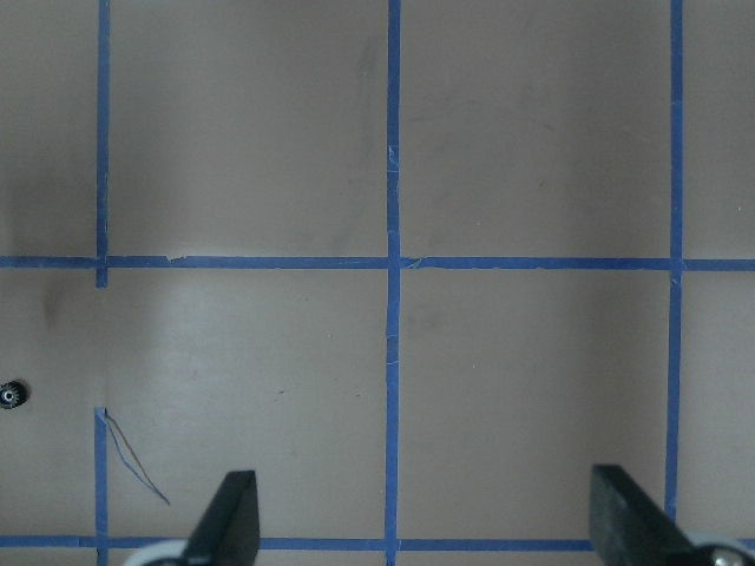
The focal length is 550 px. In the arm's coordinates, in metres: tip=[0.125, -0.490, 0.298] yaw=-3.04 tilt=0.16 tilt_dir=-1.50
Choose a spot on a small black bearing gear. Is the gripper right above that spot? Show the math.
Small black bearing gear: at (14, 395)
Spot straight below the gripper: (394, 368)
Gap right in the picture ≈ -0.319 m
Gap up in the picture ≈ -0.015 m
Picture right, in the arm's axes = (cos(yaw), sin(yaw)) = (cos(-3.04), sin(-3.04)) = (-0.995, -0.101)
Picture up, in the arm's axes = (-sin(yaw), cos(yaw)) = (0.101, -0.995)
Move = gap right × picture right + gap up × picture up = -0.319 × (-0.995, -0.101) + (-0.015) × (0.101, -0.995) = (0.316, 0.047) m
New position = tip + move = (0.125, -0.490) + (0.316, 0.047) = (0.441, -0.443) m
Length of the move = √(0.316² + 0.047²) = 0.319 m
Lined up (within 0.02 m)? 0.319 ≥ 0.02, so no
